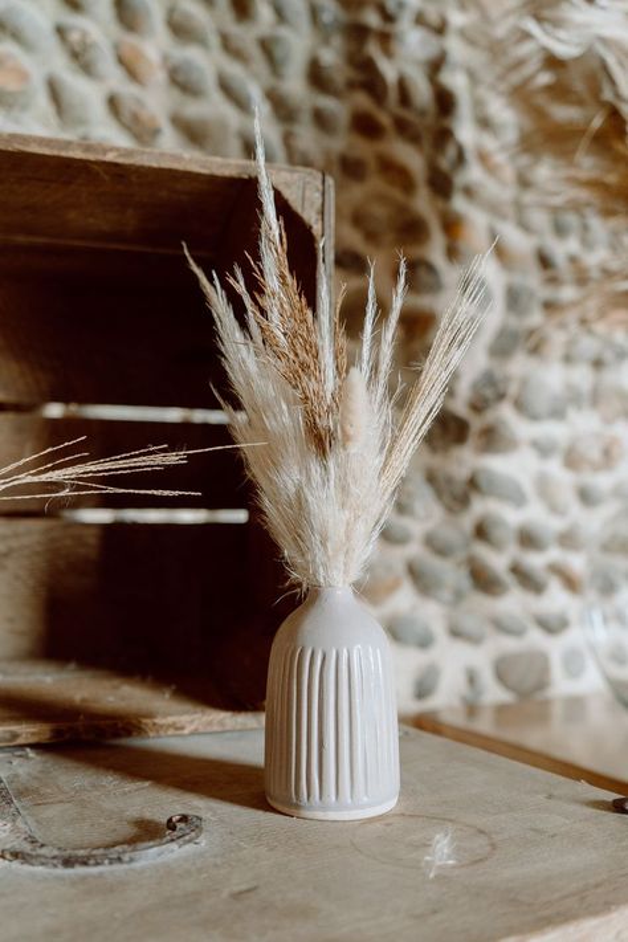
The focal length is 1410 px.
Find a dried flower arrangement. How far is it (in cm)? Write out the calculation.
Pixel: (326, 509)
Edges: (257, 117), (337, 816)
Size in pixels = √((337 - 257)² + (816 - 117)²) = 704 px
True size ≈ 40.7 cm
Distance from the camera = focal length · true size / size in pixels = 1410 · 40.7 / 704 = 81.5 cm
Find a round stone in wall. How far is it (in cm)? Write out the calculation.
Pixel: (439, 579)
Edges: (408, 563), (467, 592)
Size in pixels = √((467 - 408)² + (592 - 563)²) = 66 px
True size ≈ 5.9 cm
Distance from the camera = focal length · true size / size in pixels = 1410 · 5.9 / 66 = 126.0 cm
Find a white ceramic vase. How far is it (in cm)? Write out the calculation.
Pixel: (331, 713)
Edges: (329, 588), (334, 819)
Size in pixels = √((334 - 329)² + (819 - 588)²) = 231 px
True size ≈ 13.2 cm
Distance from the camera = focal length · true size / size in pixels = 1410 · 13.2 / 231 = 80.6 cm
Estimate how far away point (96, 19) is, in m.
1.157
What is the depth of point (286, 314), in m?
0.807
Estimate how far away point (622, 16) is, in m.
1.122
